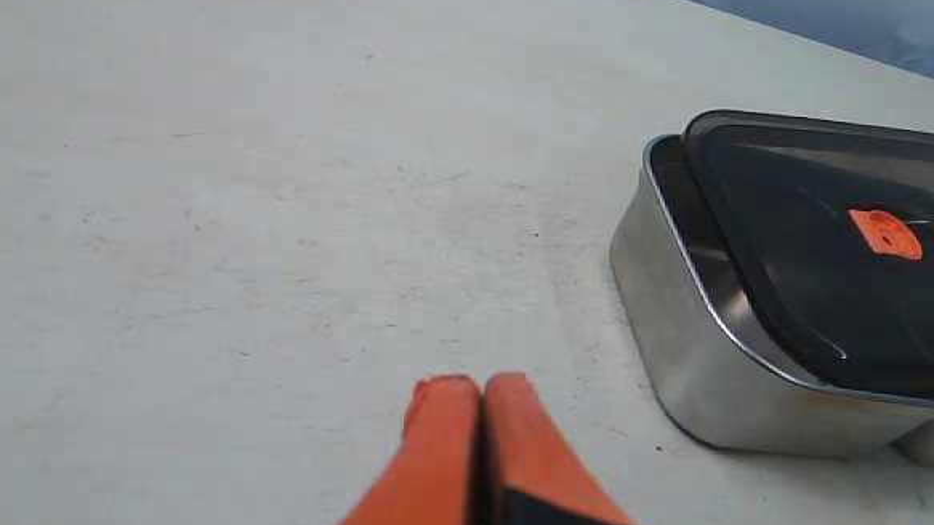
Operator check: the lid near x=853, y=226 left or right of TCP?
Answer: That's right.
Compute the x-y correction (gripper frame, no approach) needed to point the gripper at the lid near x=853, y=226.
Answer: Go 0.151 metres right and 0.041 metres down.
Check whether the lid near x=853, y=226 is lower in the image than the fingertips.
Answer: No.
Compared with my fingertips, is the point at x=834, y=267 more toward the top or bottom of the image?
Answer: The point at x=834, y=267 is closer to the top edge than the fingertips.
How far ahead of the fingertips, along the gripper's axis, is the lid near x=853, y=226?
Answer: Still 0.199 metres.
